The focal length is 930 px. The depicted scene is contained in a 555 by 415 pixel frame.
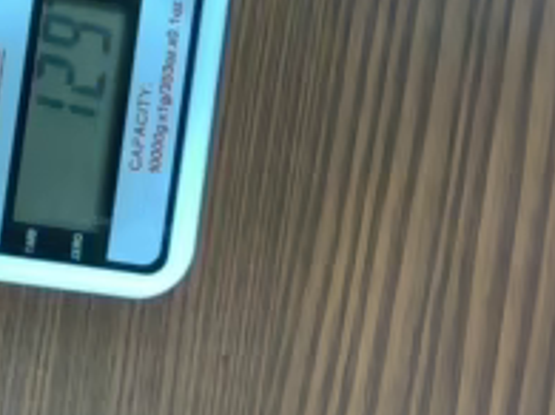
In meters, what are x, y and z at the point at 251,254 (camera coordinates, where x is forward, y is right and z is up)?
(0.228, -0.007, -0.011)

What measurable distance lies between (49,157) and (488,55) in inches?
4.45

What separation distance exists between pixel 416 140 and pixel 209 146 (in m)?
0.052

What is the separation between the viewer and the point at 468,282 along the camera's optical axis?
0.799ft

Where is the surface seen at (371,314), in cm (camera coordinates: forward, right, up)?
(23.6, 2.1, -2.6)

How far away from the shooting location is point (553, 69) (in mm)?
251

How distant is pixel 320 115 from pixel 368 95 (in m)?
0.013

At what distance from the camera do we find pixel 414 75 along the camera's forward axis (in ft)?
0.789

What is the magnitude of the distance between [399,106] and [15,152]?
9.6 centimetres

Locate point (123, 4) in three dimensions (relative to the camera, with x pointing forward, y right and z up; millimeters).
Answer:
(205, -34, 45)

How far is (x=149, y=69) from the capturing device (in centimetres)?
20.7

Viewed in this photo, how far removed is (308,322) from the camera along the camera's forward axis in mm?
232

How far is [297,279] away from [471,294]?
0.044 meters

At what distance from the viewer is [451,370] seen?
0.793ft

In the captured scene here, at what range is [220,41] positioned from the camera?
21.4 centimetres

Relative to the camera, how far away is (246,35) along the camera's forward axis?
0.749 feet

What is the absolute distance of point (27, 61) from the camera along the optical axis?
0.643 feet

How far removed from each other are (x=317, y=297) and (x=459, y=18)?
7.7 cm
